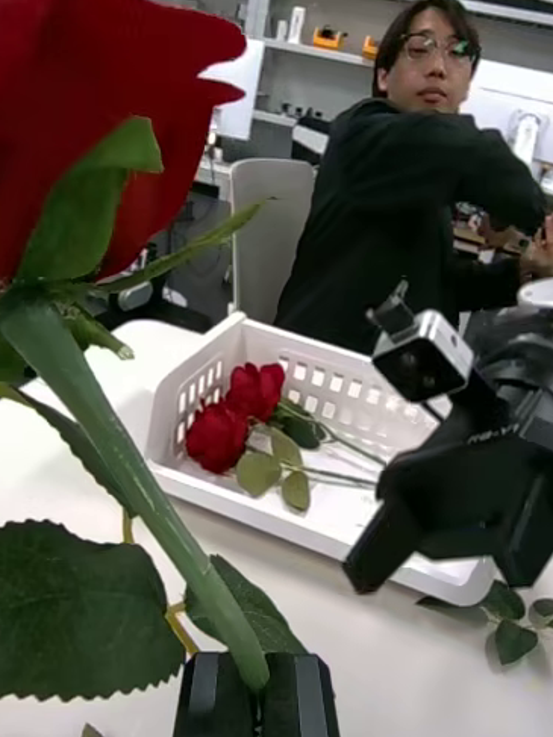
How much farther the spot at column 344, row 9 is than the spot at column 324, row 575 from the camera: 4451 mm.
How much farther the spot at column 223, row 6 is than the spot at column 402, row 510 from the camera: 4921 mm.
How much farther the spot at column 302, row 70 is than the spot at column 149, row 731 from the camera: 4908 mm.
In this image, the depth of the spot at column 109, row 379 is roughly 805 mm.
